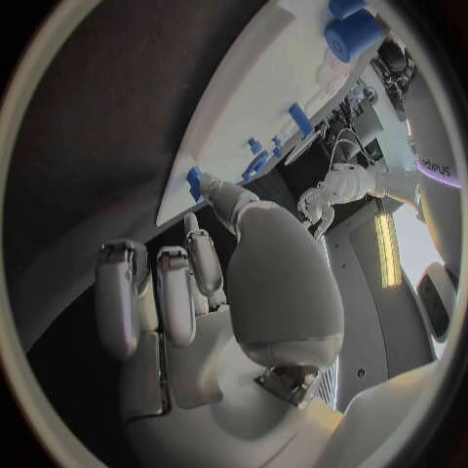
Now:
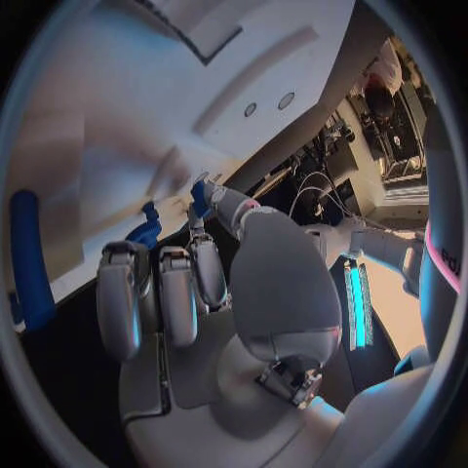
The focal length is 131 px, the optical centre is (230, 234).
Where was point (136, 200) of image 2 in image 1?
[278, 130]
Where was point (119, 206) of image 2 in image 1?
[276, 130]
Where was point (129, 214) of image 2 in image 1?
[270, 138]
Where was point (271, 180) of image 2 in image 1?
[302, 145]
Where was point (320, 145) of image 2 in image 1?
[346, 107]
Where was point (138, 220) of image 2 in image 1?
[267, 145]
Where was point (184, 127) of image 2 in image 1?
[305, 104]
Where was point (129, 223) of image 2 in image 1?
[265, 145]
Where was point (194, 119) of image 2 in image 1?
[308, 102]
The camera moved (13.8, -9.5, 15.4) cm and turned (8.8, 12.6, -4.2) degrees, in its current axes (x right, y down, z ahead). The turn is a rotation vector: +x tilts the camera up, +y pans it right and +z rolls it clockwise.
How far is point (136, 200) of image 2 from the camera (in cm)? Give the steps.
Same point in image 1: (278, 130)
Lens distortion: too large to triangulate
Depth by eye ~ 9.9 cm
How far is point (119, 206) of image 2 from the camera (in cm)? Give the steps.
Same point in image 1: (276, 130)
Lens distortion: too large to triangulate
Depth by eye ~ 8.6 cm
